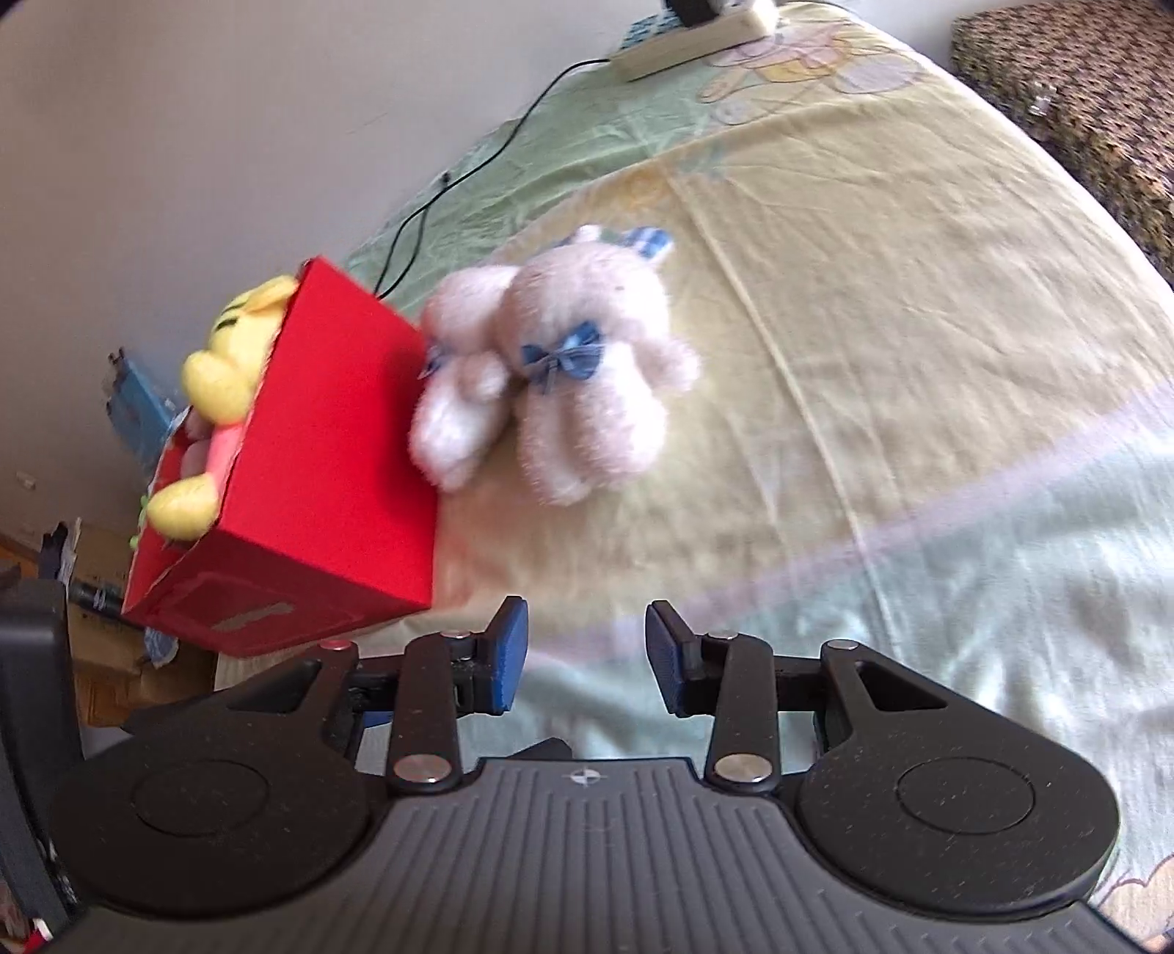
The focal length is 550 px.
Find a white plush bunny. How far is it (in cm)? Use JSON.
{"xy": [462, 412], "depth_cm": 26.5}
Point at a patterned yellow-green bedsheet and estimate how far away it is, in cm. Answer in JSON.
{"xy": [919, 452], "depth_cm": 17.0}
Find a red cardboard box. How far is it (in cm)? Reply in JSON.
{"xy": [320, 541], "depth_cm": 24.5}
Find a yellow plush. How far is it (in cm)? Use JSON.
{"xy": [221, 376], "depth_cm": 22.9}
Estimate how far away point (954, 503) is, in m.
0.155
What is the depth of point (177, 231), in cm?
61.3
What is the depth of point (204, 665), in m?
1.164
